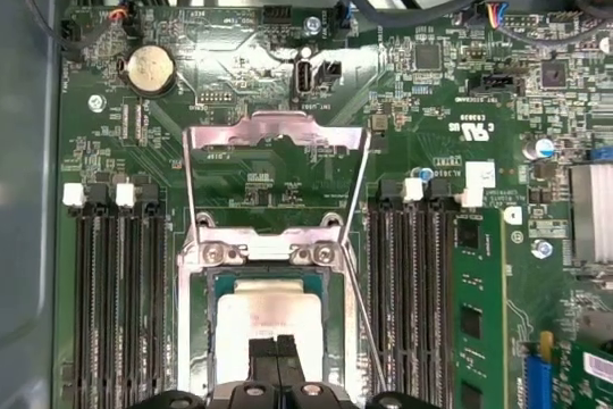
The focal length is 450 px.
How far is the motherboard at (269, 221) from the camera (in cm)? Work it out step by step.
Actual size ≈ 22.8 cm
Edge pixels: (58, 221), (600, 223)
Size in pixels = sqrt((600 - 58)^2 + (223 - 221)^2) = 542 px
Depth = focal length * actual size / size in pixels = 450 * 22.8 / 542 = 18.9 cm
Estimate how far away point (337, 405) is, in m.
0.105
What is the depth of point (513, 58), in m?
0.202
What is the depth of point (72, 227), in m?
0.190
